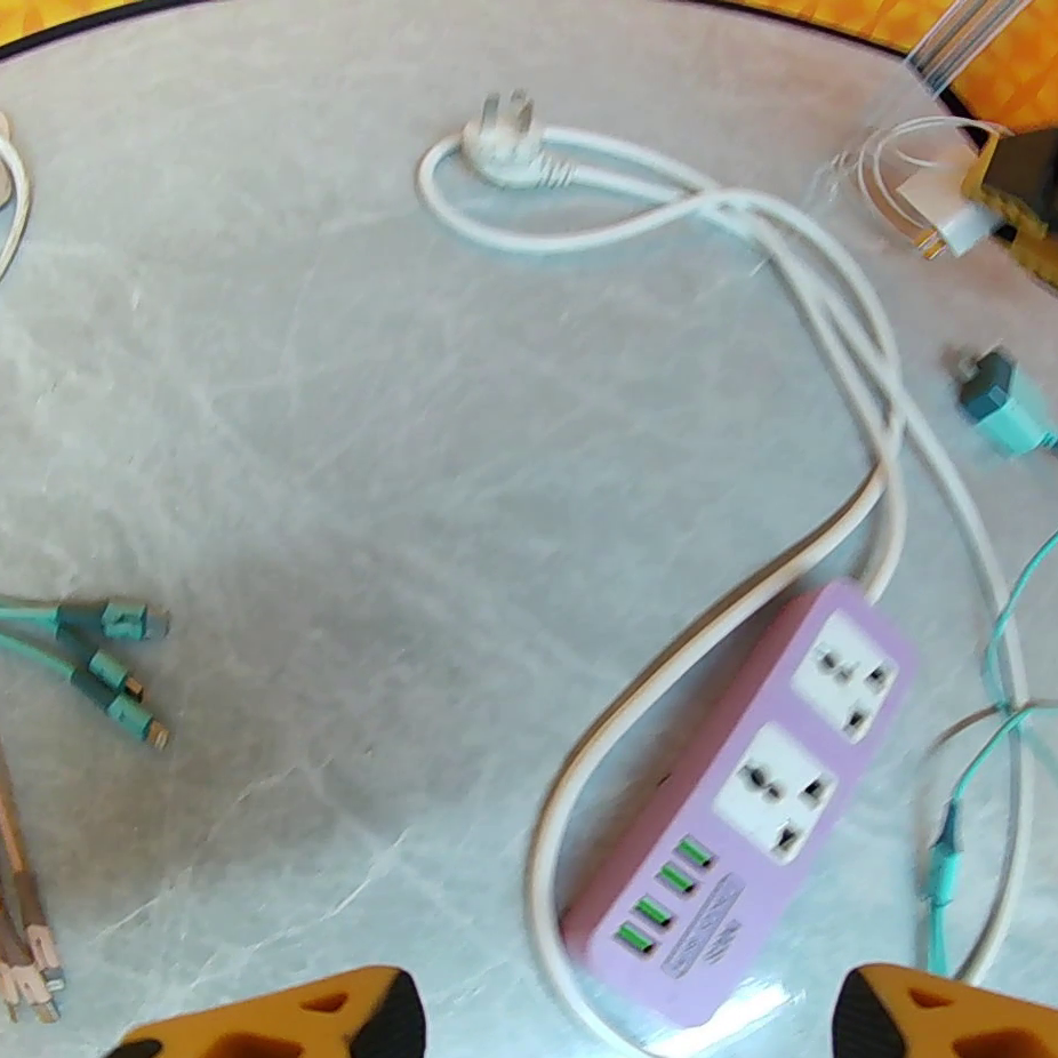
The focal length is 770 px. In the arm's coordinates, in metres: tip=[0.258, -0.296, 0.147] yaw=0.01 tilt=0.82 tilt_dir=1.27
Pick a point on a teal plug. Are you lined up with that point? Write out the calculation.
Teal plug: pixel (990, 402)
Going straight down, the gripper lands at: (421, 892)
Error right in the picture ≈ 0.261 m
Error up in the picture ≈ 0.218 m
Picture right, in the arm's axes = (cos(yaw), sin(yaw)) = (cos(0.01), sin(0.01)) = (1.000, 0.010)
Picture up, in the arm's axes = (-sin(yaw), cos(yaw)) = (-0.010, 1.000)
Move = error right * picture right + error up * picture up = 0.261 * (1.000, 0.010) + 0.218 * (-0.010, 1.000) = (0.259, 0.221) m
Target = tip + move = (0.258, -0.296) + (0.259, 0.221) = (0.517, -0.075) m
Length of the move = sqrt(0.259^2 + 0.221^2) = 0.340 m
Lined up (within 0.02 m)? 0.340 >= 0.02, so no
